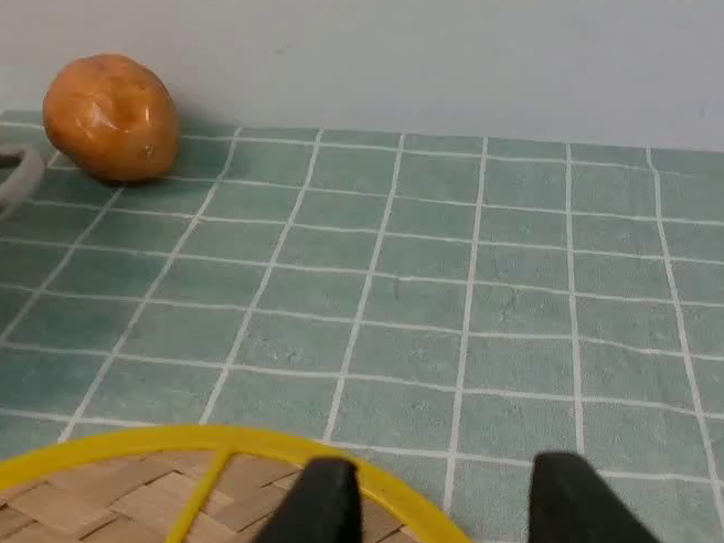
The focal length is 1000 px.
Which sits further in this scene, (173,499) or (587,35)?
(587,35)

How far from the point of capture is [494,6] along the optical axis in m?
0.500

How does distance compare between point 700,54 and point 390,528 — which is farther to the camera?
point 700,54

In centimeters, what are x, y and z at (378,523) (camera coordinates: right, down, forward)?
(0.5, 7.6, 30.3)

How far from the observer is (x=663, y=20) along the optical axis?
49.0cm

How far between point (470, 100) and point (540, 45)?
0.159 feet

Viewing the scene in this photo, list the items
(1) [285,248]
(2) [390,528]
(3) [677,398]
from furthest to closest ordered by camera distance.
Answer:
1. (1) [285,248]
2. (3) [677,398]
3. (2) [390,528]

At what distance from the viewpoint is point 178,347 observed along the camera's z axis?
0.393m

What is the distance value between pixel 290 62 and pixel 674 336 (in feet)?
0.839

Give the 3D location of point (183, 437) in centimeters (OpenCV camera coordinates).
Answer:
(-5.9, 5.5, 33.8)

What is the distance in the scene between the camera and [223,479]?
319mm

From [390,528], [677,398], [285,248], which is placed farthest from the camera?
[285,248]

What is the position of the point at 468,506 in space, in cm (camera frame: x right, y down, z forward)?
(3.4, 7.6, 32.2)

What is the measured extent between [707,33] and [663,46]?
0.072 feet

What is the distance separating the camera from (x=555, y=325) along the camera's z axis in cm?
40.8

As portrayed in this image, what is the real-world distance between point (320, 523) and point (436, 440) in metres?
0.256

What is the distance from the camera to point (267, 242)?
1.519ft

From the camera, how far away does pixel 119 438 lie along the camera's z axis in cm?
33.9

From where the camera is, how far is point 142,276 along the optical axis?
17.27 inches

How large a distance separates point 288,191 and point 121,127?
85 millimetres

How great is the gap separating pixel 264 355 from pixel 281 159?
0.564 feet

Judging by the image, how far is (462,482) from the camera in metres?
0.331
